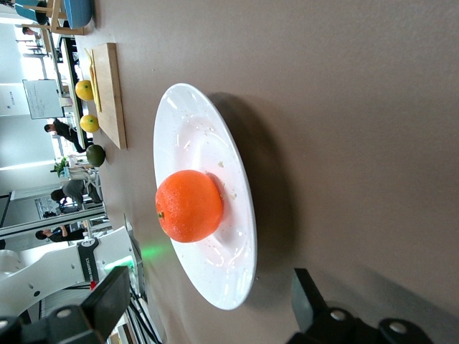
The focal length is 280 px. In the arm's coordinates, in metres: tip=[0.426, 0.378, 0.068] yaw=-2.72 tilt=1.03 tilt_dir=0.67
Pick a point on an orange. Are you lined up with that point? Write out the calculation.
Orange: pixel (188, 206)
Going straight down, the gripper lands at: (304, 236)
Gap right in the picture ≈ -0.101 m
Gap up in the picture ≈ -0.003 m
Picture right, in the arm's axes = (cos(yaw), sin(yaw)) = (cos(-2.72), sin(-2.72)) = (-0.912, -0.409)
Picture up, in the arm's axes = (-sin(yaw), cos(yaw)) = (0.409, -0.912)
Move = gap right · picture right + gap up · picture up = -0.101 · (-0.912, -0.409) + (-0.003) · (0.409, -0.912) = (0.091, 0.044) m
New position = tip + move = (0.426, 0.378) + (0.091, 0.044) = (0.517, 0.422) m
Length of the move = √(0.091² + 0.044²) = 0.101 m
Lined up (within 0.02 m)? 0.101 ≥ 0.02, so no
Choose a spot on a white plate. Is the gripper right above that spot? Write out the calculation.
White plate: pixel (193, 136)
Going straight down, the gripper lands at: (304, 236)
Gap right in the picture ≈ -0.157 m
Gap up in the picture ≈ 0.050 m
Picture right, in the arm's axes = (cos(yaw), sin(yaw)) = (cos(-2.72), sin(-2.72)) = (-0.912, -0.409)
Picture up, in the arm's axes = (-sin(yaw), cos(yaw)) = (0.409, -0.912)
Move = gap right · picture right + gap up · picture up = -0.157 · (-0.912, -0.409) + 0.050 · (0.409, -0.912) = (0.164, 0.019) m
New position = tip + move = (0.426, 0.378) + (0.164, 0.019) = (0.590, 0.397) m
Length of the move = √(0.164² + 0.019²) = 0.165 m
Lined up (within 0.02 m)? 0.165 ≥ 0.02, so no
